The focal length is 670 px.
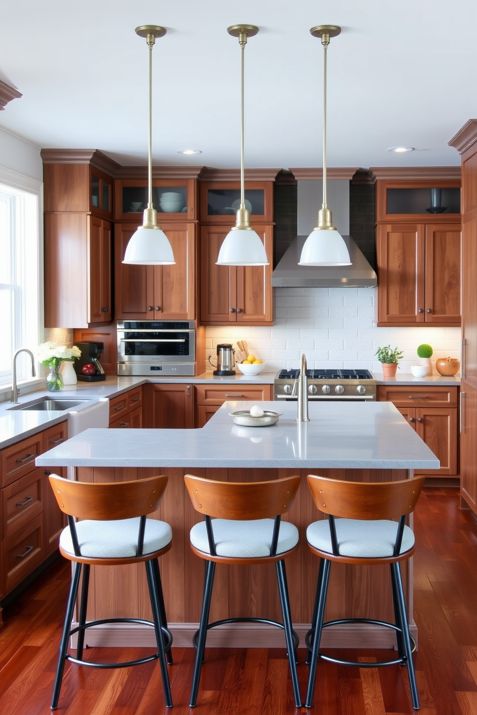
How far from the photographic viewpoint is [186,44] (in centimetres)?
308

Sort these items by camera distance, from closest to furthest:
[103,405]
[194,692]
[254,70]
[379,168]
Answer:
[194,692], [254,70], [103,405], [379,168]

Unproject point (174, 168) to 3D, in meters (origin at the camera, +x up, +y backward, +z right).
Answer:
(1.59, -5.65, -0.54)

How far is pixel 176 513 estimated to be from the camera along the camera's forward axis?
2.93 m

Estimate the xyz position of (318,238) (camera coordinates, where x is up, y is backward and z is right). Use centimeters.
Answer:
(51, -288, 34)

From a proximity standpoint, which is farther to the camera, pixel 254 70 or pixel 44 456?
pixel 254 70

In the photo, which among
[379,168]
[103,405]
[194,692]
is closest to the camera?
[194,692]

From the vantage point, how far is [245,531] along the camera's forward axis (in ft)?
8.46

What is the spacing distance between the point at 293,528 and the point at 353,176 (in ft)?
13.2

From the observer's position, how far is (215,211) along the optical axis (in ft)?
19.4

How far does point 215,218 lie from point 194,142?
3.51 ft

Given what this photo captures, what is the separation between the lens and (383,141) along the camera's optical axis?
485 centimetres

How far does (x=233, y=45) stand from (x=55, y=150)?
2.41 metres

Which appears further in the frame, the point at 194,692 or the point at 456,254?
the point at 456,254

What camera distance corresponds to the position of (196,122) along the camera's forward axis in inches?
171

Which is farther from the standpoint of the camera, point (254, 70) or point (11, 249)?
point (11, 249)

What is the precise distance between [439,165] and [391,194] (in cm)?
45

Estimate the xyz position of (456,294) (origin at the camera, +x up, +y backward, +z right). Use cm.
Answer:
(54, -578, 188)

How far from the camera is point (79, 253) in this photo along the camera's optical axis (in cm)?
518

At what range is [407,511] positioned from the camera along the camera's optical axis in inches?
96.3

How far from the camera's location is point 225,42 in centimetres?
305

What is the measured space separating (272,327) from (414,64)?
10.5 feet

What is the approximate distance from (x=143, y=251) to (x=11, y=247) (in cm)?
235
